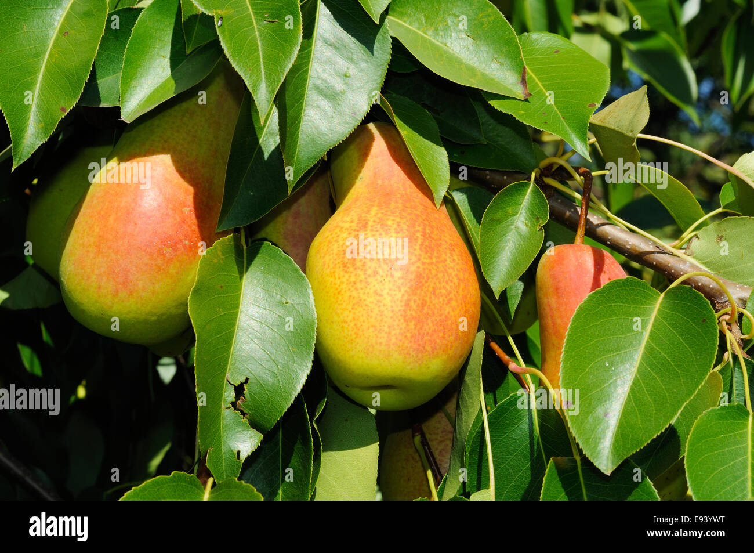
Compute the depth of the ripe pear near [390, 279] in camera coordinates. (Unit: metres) Looks like 0.375 m.
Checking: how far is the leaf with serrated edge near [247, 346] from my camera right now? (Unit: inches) Estimated at 14.8 in.
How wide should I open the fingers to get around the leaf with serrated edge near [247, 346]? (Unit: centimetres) It's about 4.2 cm across.
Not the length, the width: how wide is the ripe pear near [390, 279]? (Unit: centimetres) Something like 5.9 cm.
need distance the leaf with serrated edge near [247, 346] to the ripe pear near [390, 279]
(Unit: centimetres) 5.6 cm
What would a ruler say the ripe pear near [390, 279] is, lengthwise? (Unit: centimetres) Around 10.4 cm long.
